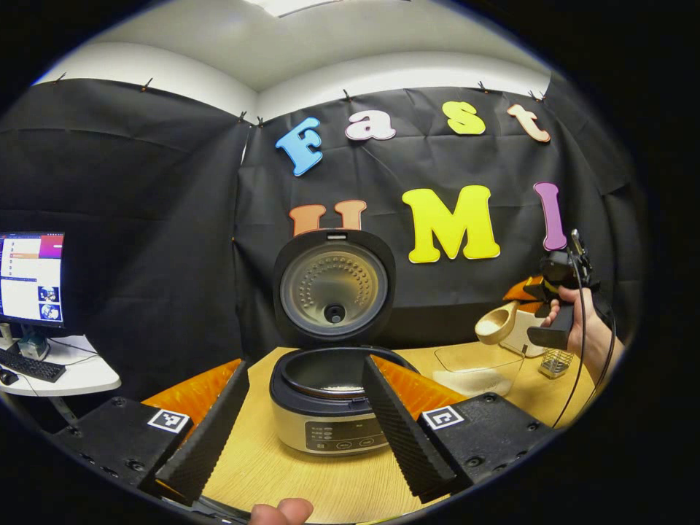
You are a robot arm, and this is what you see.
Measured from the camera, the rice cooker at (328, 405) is 22.2 centimetres away.
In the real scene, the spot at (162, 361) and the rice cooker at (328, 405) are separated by 81.5 centimetres, point to point.
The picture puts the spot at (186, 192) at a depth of 74.1 centimetres.
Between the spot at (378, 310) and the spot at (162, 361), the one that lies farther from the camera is the spot at (162, 361).
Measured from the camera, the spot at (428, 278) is 74.1 centimetres away.
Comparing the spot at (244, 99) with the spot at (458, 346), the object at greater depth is the spot at (244, 99).
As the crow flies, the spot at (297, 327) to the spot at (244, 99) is 224.5 centimetres.
